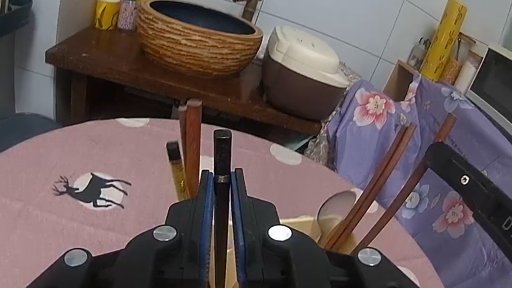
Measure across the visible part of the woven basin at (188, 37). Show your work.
Actual size: about 33.5 cm
Edge pixels: (138, 22), (253, 58)
Apparent size = sqrt((253 - 138)^2 + (58 - 22)^2) = 121 px
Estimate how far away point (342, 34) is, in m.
1.110
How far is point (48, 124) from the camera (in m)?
0.802
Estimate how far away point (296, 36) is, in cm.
74.4
